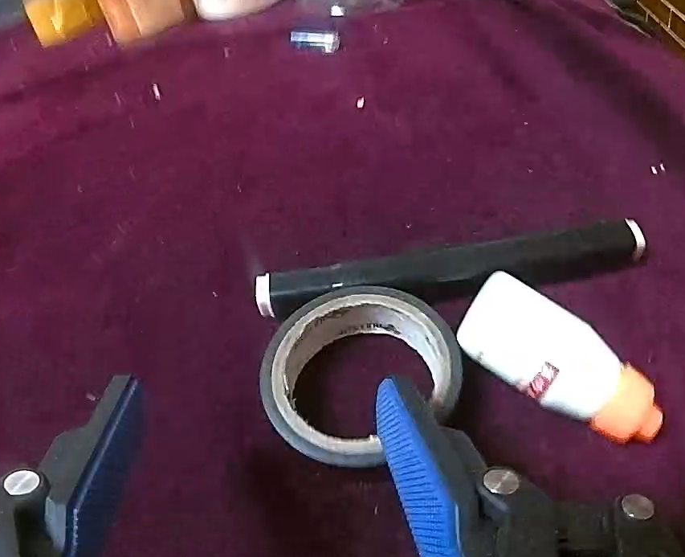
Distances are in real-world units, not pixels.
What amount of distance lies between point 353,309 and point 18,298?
156mm

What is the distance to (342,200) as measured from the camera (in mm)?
207

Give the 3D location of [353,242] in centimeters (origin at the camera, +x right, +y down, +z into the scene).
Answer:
(0.4, -1.4, 19.2)

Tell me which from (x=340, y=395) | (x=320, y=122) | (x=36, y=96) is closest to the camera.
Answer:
(x=340, y=395)

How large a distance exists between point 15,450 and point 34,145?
8.92 inches

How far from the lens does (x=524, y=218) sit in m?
0.189

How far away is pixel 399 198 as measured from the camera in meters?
0.203

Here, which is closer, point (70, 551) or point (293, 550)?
point (70, 551)

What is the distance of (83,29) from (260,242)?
0.413 meters

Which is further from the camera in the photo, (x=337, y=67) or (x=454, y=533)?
(x=337, y=67)

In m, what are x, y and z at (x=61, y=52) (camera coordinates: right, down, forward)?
(-0.268, -0.223, 0.392)

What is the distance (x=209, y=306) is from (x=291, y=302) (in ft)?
0.117

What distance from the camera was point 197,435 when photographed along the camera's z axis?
5.80 inches

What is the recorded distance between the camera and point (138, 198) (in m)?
0.225

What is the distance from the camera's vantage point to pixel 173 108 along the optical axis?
0.276 m

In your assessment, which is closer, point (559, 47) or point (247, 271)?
point (247, 271)

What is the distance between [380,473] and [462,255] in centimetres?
7.1

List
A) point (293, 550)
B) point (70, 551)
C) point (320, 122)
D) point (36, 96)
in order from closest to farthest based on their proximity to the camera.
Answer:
point (70, 551) < point (293, 550) < point (320, 122) < point (36, 96)

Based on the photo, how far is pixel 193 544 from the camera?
0.124m

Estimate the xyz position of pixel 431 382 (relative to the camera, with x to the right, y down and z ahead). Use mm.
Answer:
(28, 32, 150)

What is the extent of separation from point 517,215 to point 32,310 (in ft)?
0.690

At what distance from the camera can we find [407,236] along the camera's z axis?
0.190m

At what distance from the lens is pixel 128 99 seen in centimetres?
29.5
